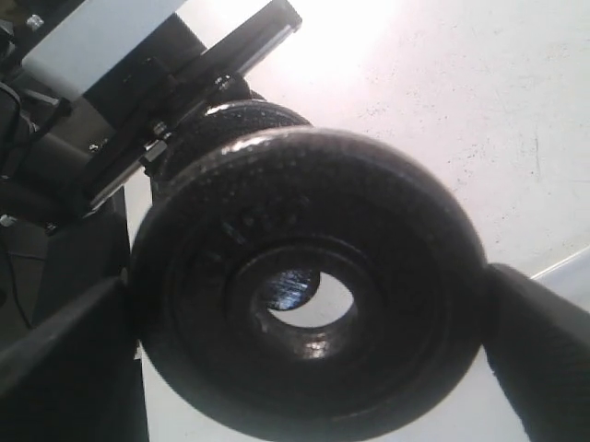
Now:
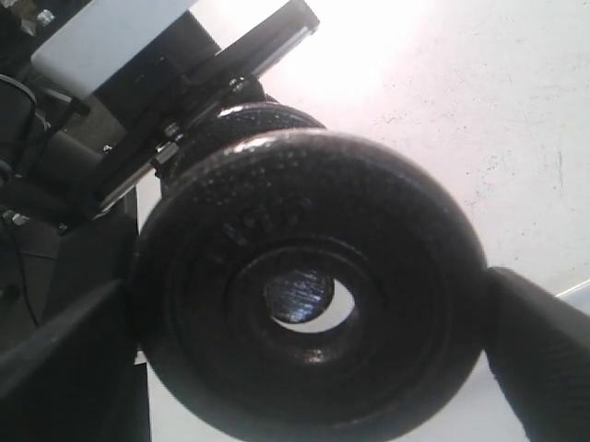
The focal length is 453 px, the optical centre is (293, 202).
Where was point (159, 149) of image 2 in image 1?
[147, 147]
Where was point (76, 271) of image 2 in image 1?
[67, 269]
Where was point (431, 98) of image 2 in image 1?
[413, 89]
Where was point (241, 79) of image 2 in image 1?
[227, 77]
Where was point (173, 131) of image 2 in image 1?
[162, 129]
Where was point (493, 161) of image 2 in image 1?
[473, 149]
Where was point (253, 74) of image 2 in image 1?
[239, 72]
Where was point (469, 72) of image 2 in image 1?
[449, 64]
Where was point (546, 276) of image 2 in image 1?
[525, 258]
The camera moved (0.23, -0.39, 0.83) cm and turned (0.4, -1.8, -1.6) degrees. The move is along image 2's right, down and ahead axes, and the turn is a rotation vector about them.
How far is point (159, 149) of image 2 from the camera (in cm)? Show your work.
Same point in image 1: (147, 147)
Lens distortion: small
With the camera's turn undone = (147, 147) rotated by (-0.4, 1.8, 1.6) degrees = (164, 147)
Disparity in x = 164 - 159 = 5 px, too small to triangulate
Depth by eye ≈ 27.8 cm
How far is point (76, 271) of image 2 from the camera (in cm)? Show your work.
Same point in image 1: (67, 269)
Lens distortion: small
With the camera's turn undone = (67, 269) rotated by (-0.4, 1.8, 1.6) degrees = (83, 265)
Disparity in x = 83 - 76 = 7 px, too small to triangulate
Depth by eye ≈ 42.6 cm
